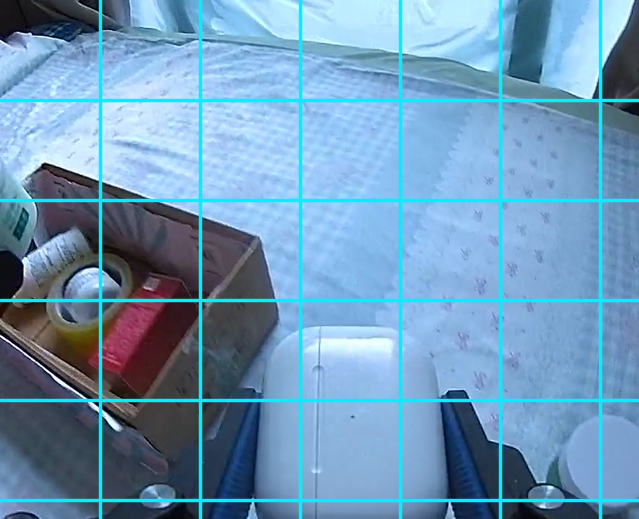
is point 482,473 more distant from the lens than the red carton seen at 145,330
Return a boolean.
False
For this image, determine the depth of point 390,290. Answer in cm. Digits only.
41.7
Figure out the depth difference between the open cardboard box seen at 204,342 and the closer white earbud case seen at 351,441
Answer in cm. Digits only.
21.8
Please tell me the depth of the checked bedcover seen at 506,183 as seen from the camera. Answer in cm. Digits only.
49.4
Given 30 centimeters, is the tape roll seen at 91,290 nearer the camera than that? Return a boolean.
False
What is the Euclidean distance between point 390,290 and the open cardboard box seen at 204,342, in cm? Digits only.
17.3
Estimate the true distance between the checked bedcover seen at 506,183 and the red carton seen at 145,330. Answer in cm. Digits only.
38.7
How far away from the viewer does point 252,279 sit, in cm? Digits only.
35.0
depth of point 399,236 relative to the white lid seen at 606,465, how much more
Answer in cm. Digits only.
20.4
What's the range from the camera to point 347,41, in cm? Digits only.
102.2
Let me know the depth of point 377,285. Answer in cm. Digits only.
42.2
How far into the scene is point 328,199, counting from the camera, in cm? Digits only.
49.7
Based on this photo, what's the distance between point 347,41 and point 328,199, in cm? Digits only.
67.9
